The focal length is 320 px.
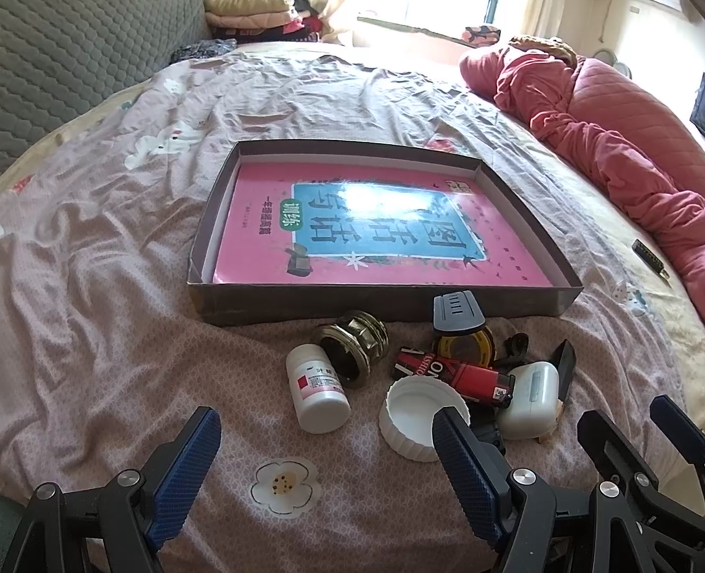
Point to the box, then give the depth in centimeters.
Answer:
[251,309], 18.8 centimeters

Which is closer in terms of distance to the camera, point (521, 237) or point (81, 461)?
point (81, 461)

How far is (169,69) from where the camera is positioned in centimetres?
62.5

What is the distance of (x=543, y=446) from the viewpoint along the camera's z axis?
16.9 cm

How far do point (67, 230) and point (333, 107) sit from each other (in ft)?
1.513

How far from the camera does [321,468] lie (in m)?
0.148

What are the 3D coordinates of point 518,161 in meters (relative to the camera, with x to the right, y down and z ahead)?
(0.306, -0.238, 0.509)

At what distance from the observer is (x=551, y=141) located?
27.17 inches

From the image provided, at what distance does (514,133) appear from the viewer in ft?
1.987

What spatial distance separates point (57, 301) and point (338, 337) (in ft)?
0.760

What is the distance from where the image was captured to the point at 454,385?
0.183 m

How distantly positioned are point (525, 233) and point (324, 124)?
1.102ft

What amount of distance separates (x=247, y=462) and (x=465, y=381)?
0.135 m

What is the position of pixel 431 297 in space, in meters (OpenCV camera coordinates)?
(0.050, 0.007, 0.201)

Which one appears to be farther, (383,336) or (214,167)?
(214,167)

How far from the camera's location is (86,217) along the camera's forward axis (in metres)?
0.249

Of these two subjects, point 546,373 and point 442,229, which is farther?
point 442,229

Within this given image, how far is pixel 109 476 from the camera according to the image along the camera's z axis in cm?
11.6
